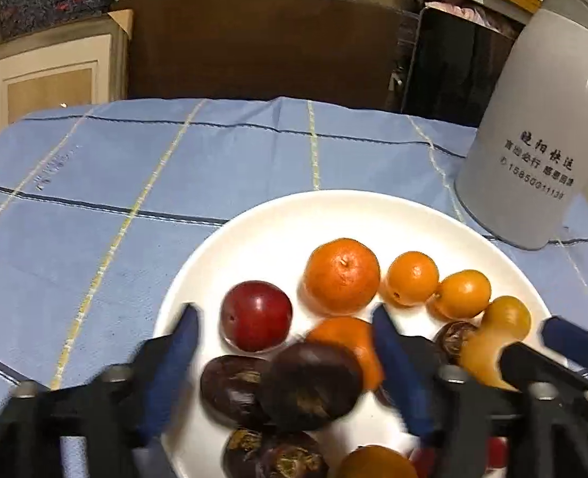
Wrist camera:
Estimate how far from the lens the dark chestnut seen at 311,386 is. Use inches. Approximately 4.4 inches.
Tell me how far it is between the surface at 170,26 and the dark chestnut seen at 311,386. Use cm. My estimate is 101.9 centimeters.
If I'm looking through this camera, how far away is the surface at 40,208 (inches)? About 9.5 inches from the camera.
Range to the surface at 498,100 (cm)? Approximately 25.9 centimeters.
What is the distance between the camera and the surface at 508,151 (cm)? Looks like 25.6 centimeters.
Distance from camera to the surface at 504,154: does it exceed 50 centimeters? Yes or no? no
